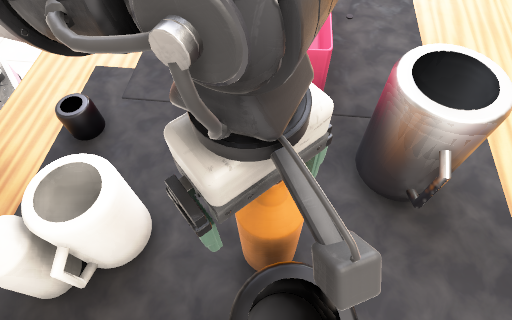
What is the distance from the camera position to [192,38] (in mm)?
97

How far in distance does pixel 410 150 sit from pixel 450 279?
17.9 centimetres

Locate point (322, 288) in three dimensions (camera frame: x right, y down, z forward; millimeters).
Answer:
(31, 60, 152)

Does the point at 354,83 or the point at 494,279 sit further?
the point at 354,83

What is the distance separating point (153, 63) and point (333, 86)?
13.52 inches

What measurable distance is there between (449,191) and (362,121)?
16.6cm

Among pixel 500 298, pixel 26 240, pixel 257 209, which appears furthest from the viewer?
pixel 500 298

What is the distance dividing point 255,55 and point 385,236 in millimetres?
400

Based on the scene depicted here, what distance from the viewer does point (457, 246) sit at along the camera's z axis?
0.43 meters

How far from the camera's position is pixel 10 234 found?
1.041 ft

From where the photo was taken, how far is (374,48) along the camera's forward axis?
62.9 cm

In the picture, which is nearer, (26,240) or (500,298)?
(26,240)

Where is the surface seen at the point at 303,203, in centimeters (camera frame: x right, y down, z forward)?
(2.3, 2.1, 15.6)

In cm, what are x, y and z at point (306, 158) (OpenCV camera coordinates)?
(3.5, -0.1, 22.7)

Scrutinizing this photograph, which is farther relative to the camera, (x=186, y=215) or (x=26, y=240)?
(x=26, y=240)

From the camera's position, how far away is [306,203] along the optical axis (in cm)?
15.6

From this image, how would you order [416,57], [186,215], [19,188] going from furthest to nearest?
[19,188]
[416,57]
[186,215]

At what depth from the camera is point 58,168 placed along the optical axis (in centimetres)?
37.0

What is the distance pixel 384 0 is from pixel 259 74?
0.74 meters

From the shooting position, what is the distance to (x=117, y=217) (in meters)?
0.35

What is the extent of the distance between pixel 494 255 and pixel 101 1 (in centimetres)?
50.7

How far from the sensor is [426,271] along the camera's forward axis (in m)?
0.41

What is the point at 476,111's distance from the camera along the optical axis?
31.5 cm
